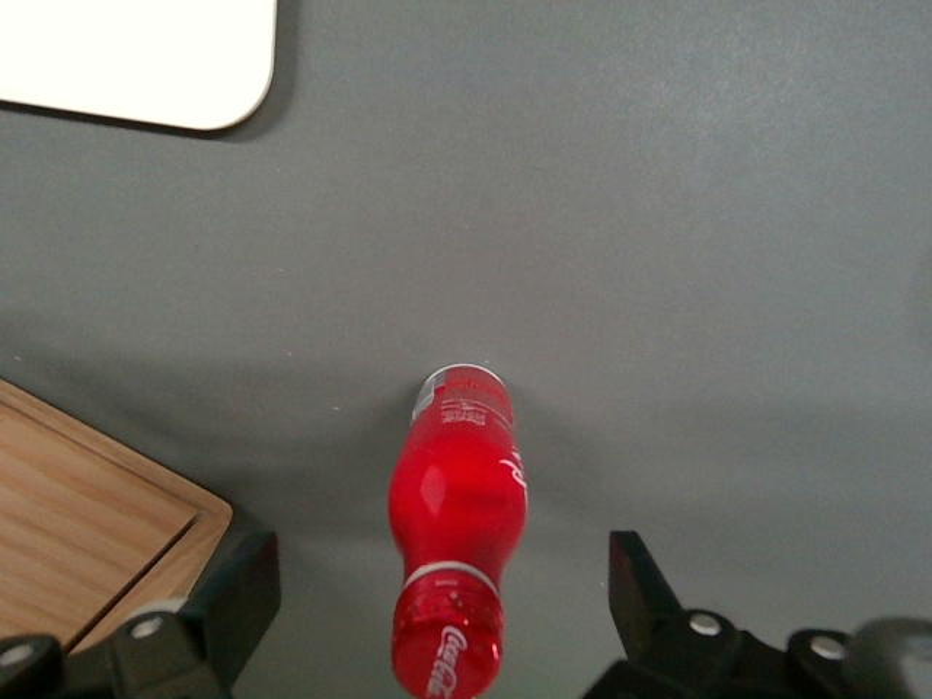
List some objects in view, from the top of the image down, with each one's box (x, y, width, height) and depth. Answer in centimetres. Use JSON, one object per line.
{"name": "white rectangular board", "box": [0, 0, 277, 130], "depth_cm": 26.8}
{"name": "red Coca-Cola bottle", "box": [389, 366, 138, 333], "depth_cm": 18.2}
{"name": "wooden cutting board", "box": [0, 382, 232, 267], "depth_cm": 25.1}

